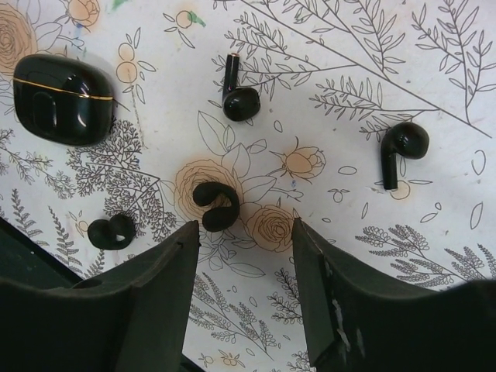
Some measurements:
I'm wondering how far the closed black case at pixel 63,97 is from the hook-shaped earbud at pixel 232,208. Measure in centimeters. My estimate is 10.1 centimeters.
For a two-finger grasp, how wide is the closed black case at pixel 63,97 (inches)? Looks like 2.0 inches.
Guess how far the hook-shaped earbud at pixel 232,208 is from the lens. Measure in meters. The camera is 0.161 meters from the hook-shaped earbud at pixel 232,208.
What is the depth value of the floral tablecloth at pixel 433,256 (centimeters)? About 14.6 centimeters.
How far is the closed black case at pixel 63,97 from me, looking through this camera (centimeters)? Depth: 14.9 centimeters.
